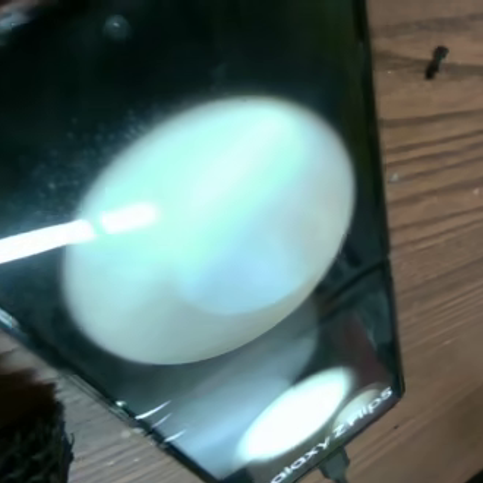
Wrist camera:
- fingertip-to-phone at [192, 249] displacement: 0.018 metres to the left / 0.036 metres up / 0.009 metres forward
